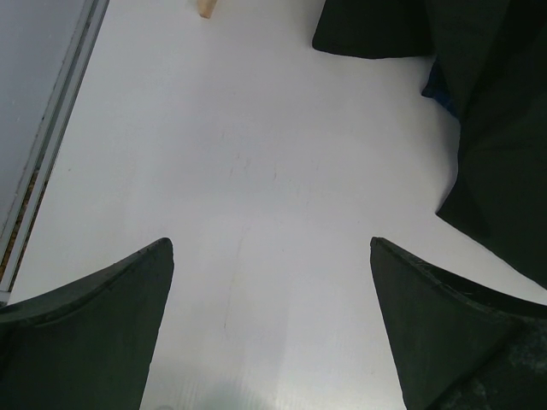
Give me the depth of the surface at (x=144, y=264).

4.6 inches.

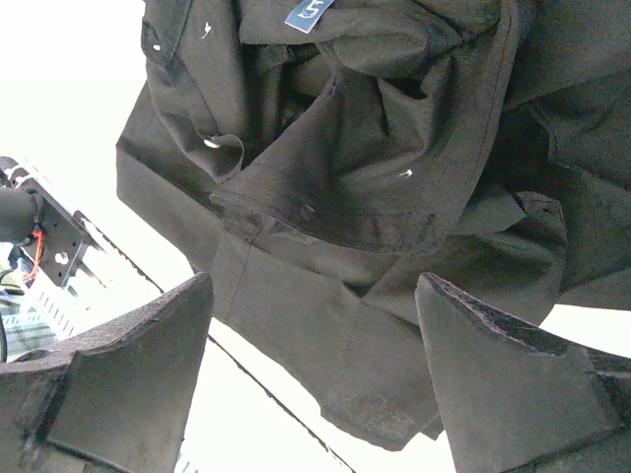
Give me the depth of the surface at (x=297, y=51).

11.2 inches.

